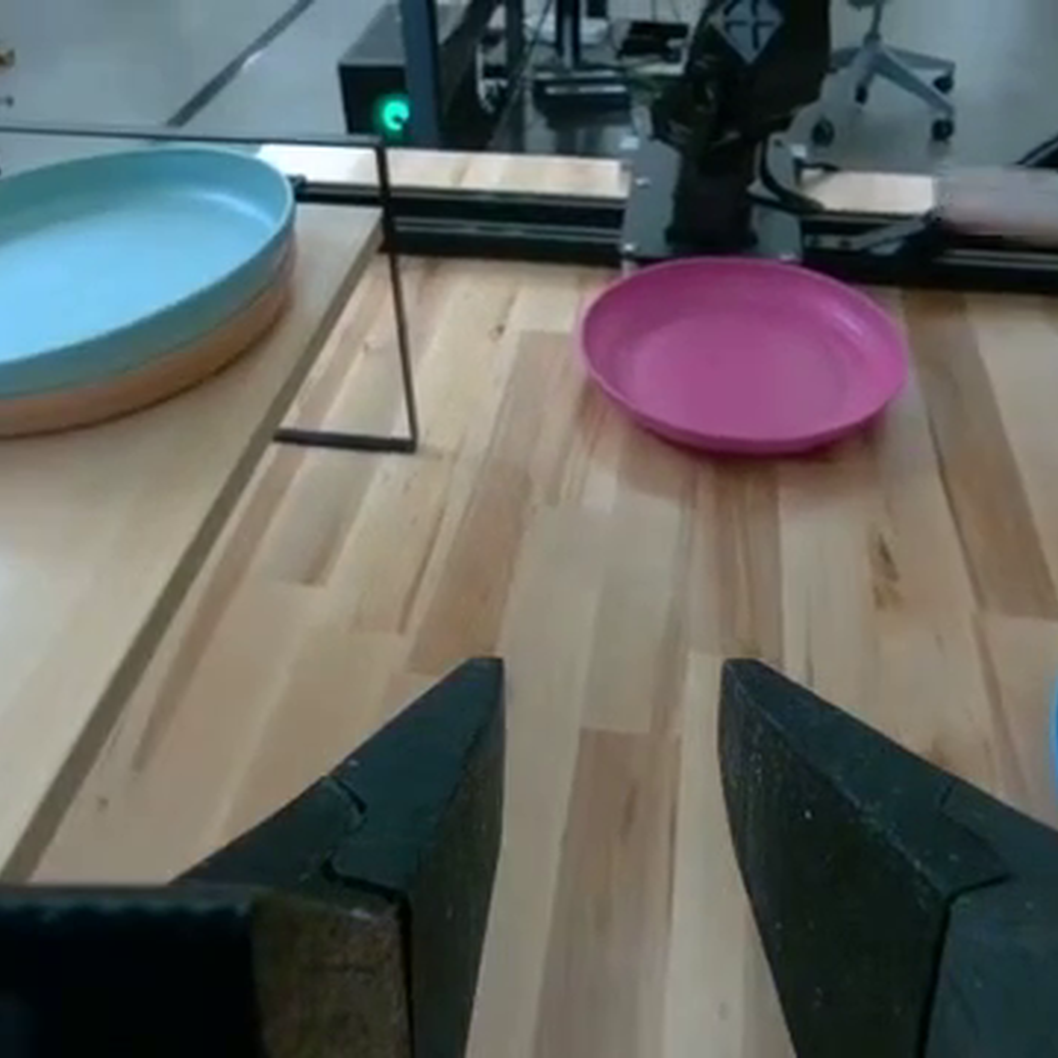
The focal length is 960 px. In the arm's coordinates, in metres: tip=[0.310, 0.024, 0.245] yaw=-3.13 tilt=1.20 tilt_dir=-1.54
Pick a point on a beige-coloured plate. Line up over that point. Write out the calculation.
Beige-coloured plate: at (98, 404)
Spot straight below the gripper: below the image
Error right in the image ≈ -0.164 m
Error up in the image ≈ 0.202 m
Image right, in the arm's axes = (cos(yaw), sin(yaw)) = (cos(-3.13), sin(-3.13)) = (-1.000, -0.012)
Image up, in the arm's axes = (-sin(yaw), cos(yaw)) = (0.012, -1.000)
Move = error right * image right + error up * image up = -0.164 * (-1.000, -0.012) + 0.202 * (0.012, -1.000) = (0.166, -0.200) m
Goal = tip + move = (0.310, 0.024) + (0.166, -0.200) = (0.476, -0.176) m
Distance to move = sqrt(0.166^2 + (-0.200)^2) = 0.260 m
Lined up before the move (within 0.02 m)? 0.260 >= 0.02, so no
